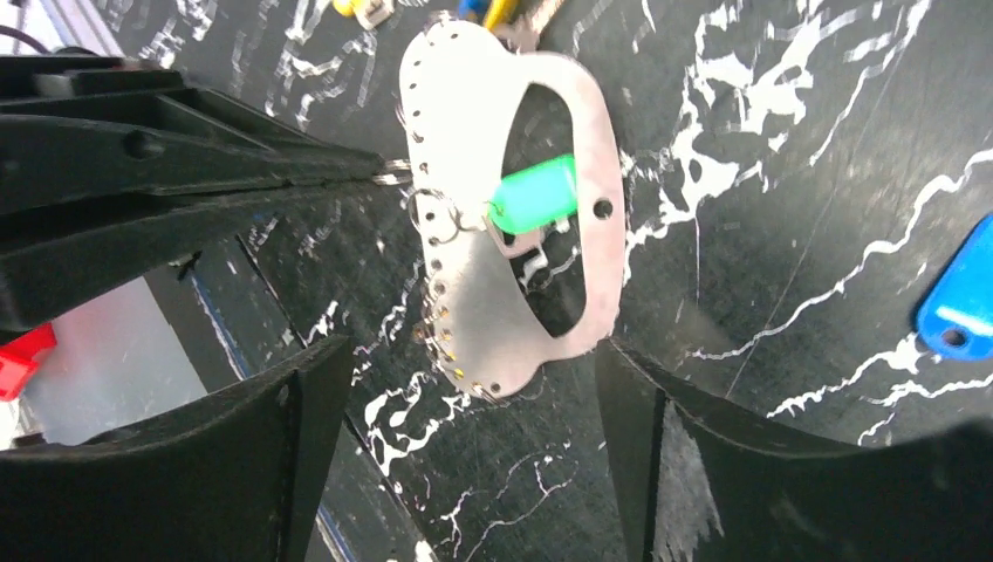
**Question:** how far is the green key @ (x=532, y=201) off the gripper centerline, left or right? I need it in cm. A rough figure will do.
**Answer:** Right by 2 centimetres.

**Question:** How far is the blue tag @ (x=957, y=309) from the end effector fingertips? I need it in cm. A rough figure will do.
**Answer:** 15 centimetres.

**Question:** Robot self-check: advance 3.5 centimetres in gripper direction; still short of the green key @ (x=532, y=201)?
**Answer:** Yes.

